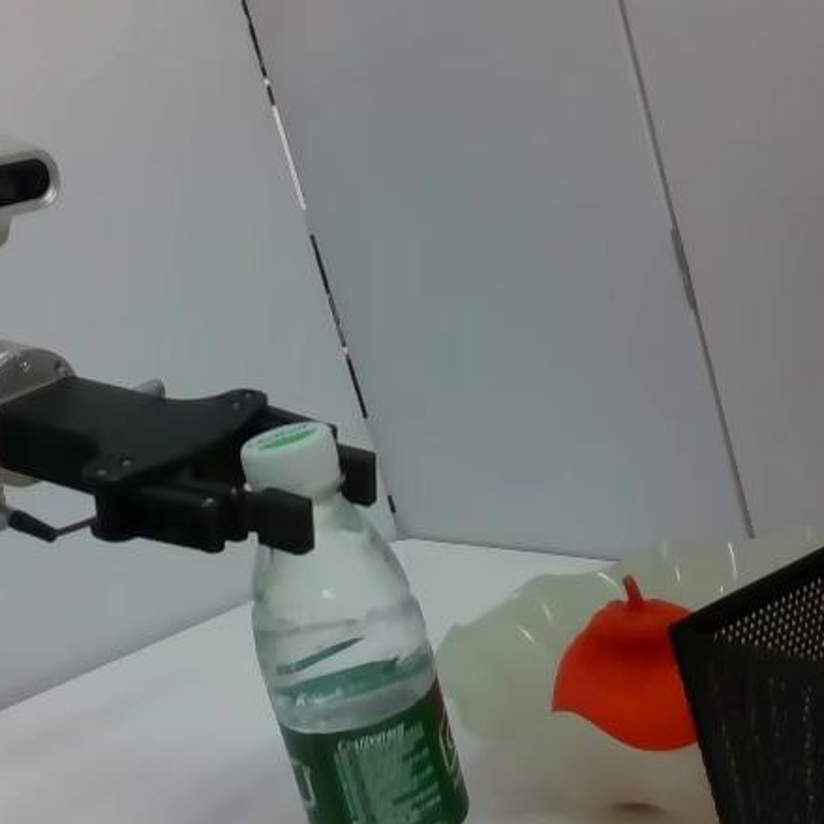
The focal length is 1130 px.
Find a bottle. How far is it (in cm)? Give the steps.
Location: (336, 618)
Opposite edges: (269, 692), (430, 648)
Size in pixels = √((430 − 269)² + (692 − 648)²) = 167 px
True size ≈ 6.1 cm
Depth = focal length × true size / size in pixels = 1130 × 6.1 / 167 = 41.3 cm
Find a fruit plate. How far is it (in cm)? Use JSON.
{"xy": [500, 661], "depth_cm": 55.7}
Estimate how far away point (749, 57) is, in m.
0.573
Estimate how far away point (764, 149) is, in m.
0.583
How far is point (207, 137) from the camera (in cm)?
95.0
